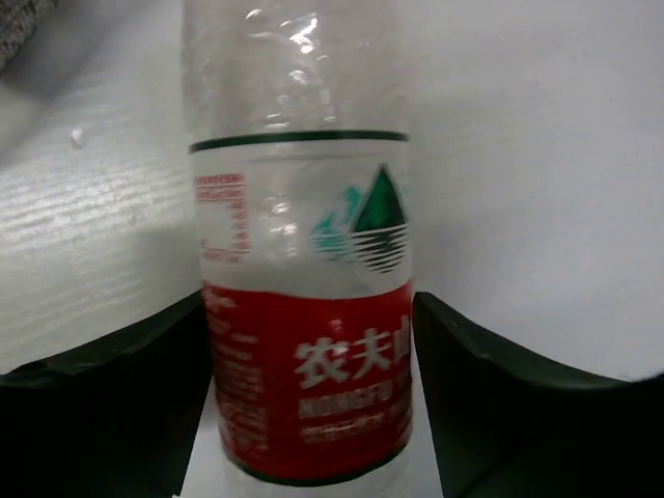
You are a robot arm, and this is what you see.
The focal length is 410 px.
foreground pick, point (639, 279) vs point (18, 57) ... point (18, 57)
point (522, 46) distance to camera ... 16.8 cm
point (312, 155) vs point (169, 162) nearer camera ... point (312, 155)
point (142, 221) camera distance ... 14.2 cm
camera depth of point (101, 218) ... 13.9 cm
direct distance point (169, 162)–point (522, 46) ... 14.9 cm
